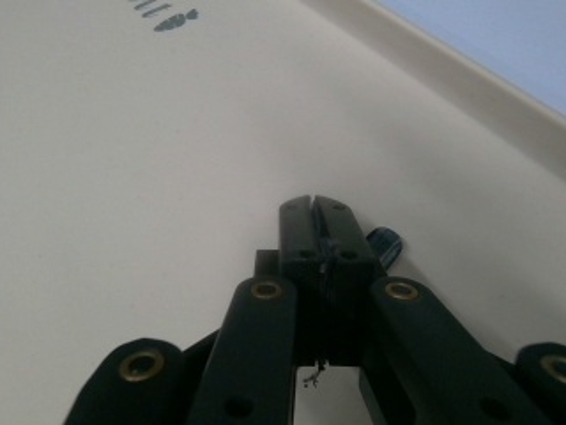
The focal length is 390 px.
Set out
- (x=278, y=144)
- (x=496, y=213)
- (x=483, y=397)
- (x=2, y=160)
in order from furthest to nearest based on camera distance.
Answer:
(x=2, y=160)
(x=278, y=144)
(x=496, y=213)
(x=483, y=397)

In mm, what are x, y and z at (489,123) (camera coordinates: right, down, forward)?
(62, -27, 117)

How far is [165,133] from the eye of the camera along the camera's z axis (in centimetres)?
14.2

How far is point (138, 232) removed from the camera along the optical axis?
0.127m

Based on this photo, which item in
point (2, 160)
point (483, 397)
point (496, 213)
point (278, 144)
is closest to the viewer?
point (483, 397)

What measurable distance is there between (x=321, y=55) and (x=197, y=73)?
49 millimetres

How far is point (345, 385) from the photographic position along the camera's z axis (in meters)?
0.088

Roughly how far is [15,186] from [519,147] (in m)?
0.175

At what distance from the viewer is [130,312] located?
116 mm

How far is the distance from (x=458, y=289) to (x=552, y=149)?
0.047 metres

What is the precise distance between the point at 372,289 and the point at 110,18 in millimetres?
174

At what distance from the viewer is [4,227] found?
138 millimetres

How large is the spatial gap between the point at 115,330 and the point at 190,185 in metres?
0.051

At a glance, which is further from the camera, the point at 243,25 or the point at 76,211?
the point at 243,25

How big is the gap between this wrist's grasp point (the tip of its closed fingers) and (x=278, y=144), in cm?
3.6

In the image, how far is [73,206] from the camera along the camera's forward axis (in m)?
0.136

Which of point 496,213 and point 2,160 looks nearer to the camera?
point 496,213

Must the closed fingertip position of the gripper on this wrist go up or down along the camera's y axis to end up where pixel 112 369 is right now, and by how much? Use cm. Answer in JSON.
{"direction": "down", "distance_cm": 1.7}

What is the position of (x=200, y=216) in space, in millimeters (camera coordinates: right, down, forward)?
(-27, 1, 125)

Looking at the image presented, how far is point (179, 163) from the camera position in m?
0.135

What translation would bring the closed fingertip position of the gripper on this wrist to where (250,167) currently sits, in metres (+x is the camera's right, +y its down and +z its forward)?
(-0.017, -0.022, 0.017)

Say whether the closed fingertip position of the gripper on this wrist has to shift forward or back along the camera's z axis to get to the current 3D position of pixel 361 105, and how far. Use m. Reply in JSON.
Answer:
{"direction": "forward", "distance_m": 0.018}

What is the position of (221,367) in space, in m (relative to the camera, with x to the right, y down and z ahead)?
(-0.009, 0.022, 0.054)

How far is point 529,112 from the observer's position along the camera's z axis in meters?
0.109

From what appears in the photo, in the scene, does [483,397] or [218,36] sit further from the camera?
[218,36]

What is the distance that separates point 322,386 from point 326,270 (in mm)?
31

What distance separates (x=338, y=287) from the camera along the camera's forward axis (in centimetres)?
7.6
